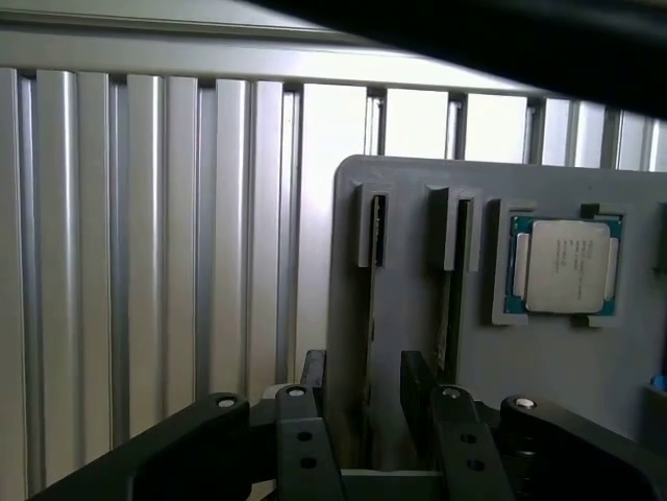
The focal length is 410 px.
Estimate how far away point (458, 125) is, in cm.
20.4
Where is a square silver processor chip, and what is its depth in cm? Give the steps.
Location: (568, 258)
Opposite edges: (564, 313), (571, 220)
Span in pixels = √((571 − 564)² + (313 − 220)²) = 93 px
Physical span ≈ 4.3 cm
Depth = focal length × physical span / span in pixels = 410 × 4.3 / 93 = 19.0 cm
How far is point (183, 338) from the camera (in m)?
0.20
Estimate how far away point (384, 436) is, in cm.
20.1
